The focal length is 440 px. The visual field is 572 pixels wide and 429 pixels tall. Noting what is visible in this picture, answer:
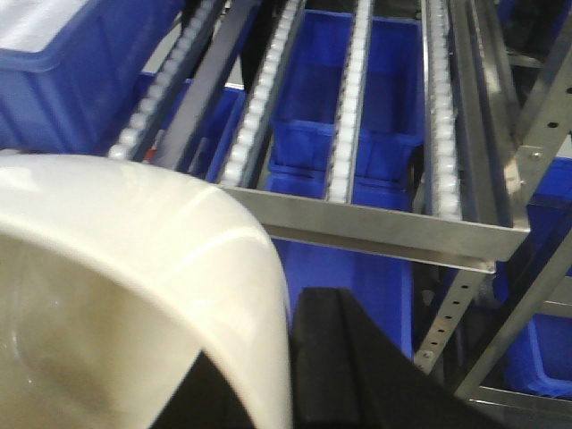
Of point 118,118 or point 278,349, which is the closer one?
point 278,349

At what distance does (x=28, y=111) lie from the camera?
1.842ft

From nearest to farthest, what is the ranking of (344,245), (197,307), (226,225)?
(197,307), (226,225), (344,245)

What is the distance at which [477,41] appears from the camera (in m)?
0.762

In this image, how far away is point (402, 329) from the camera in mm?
920

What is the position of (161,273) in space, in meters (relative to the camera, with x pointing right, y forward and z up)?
(-0.022, 0.080, -0.013)

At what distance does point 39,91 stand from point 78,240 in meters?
0.539

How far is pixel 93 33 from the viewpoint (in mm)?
577

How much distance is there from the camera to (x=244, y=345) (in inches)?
3.07

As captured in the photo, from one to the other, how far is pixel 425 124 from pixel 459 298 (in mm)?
290

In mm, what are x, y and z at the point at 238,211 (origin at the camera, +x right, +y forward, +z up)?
(-12, 115, -3)

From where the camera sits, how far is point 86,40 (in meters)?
0.565

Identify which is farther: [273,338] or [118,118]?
[118,118]

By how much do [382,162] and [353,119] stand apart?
249 mm

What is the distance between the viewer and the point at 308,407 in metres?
0.074

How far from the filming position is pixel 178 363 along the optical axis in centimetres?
15.8

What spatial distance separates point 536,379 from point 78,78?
1.060 m

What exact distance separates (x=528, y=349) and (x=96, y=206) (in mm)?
1127

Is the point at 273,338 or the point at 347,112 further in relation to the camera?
the point at 347,112

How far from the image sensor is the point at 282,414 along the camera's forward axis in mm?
75

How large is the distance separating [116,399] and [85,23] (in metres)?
0.530

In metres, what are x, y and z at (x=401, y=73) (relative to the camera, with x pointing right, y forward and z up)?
(0.294, 1.131, 0.325)

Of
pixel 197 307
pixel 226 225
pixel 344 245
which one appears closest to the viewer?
pixel 197 307
